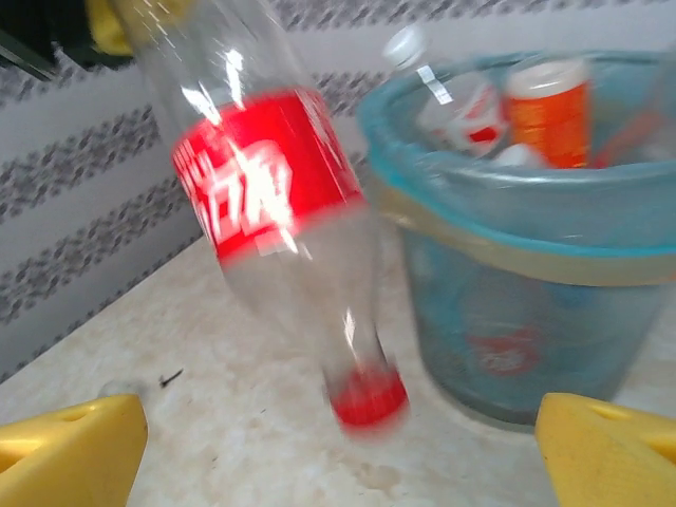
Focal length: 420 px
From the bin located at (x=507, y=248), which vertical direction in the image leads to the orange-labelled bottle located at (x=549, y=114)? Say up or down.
Up.
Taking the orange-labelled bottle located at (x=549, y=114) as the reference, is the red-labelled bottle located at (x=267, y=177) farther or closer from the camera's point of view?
Closer.
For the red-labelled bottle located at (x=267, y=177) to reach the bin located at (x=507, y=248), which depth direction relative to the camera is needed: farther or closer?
Farther.
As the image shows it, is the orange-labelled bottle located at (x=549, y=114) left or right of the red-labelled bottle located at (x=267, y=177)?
Right.
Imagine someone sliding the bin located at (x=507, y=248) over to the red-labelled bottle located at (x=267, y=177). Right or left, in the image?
Left.
